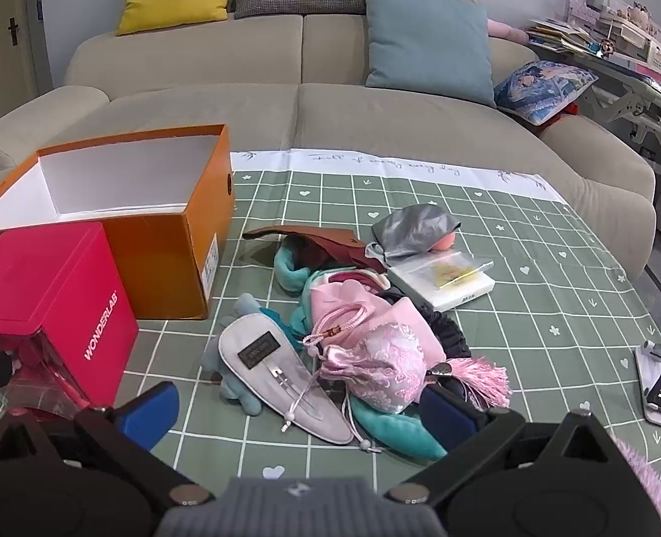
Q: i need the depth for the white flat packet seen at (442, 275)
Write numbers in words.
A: three hundred sixty-one millimetres
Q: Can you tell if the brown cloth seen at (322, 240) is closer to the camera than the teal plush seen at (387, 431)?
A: nope
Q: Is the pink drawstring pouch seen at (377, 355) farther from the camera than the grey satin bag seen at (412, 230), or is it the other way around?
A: the grey satin bag
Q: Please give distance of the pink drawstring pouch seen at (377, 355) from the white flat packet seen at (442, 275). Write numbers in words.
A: one hundred fifty-one millimetres
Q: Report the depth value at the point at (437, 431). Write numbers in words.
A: one hundred eighteen millimetres
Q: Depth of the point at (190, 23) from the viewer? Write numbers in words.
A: one thousand fifty-six millimetres
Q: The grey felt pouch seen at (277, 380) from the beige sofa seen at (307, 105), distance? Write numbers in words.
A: seven hundred seventy-four millimetres
